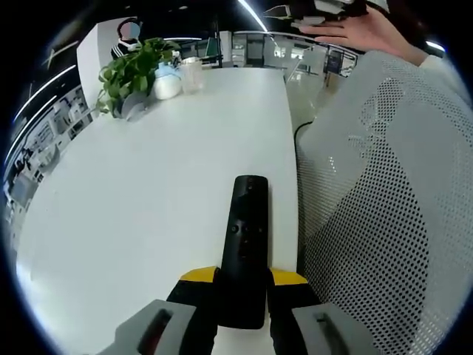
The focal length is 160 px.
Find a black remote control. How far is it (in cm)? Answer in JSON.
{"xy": [242, 274], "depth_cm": 10.4}
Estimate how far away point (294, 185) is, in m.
0.195
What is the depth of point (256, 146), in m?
0.249
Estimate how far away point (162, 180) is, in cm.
20.4
